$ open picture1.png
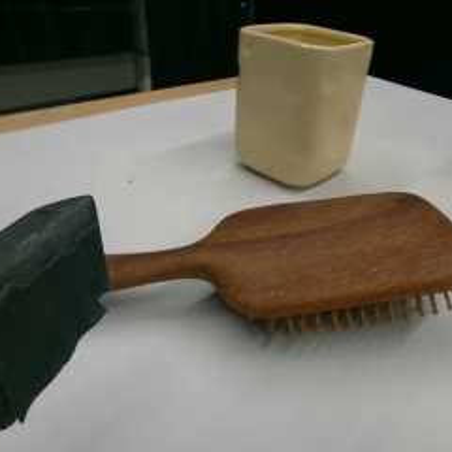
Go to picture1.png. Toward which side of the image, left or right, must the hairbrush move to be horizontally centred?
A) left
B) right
A)

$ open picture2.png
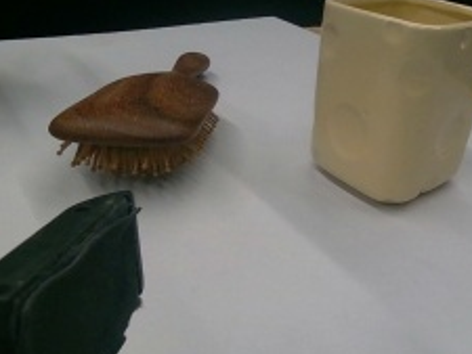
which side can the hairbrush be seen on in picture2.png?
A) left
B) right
A)

